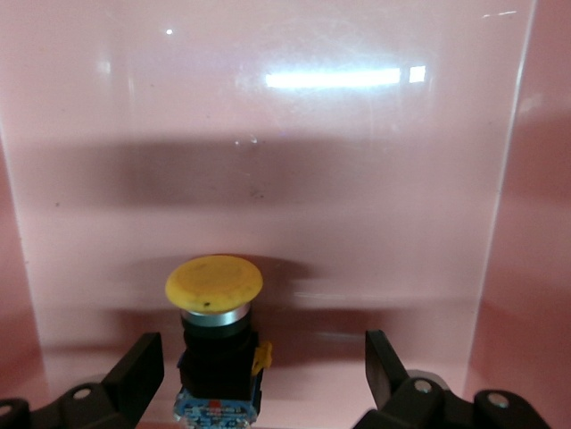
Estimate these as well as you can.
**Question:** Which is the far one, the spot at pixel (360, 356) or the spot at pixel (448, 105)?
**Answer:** spot at pixel (360, 356)

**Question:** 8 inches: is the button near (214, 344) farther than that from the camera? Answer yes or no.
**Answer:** no

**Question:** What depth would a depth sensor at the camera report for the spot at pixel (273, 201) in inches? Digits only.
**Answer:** 6.1

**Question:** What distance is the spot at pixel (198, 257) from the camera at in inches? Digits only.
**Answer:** 6.4

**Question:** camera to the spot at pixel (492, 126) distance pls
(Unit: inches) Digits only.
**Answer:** 5.6

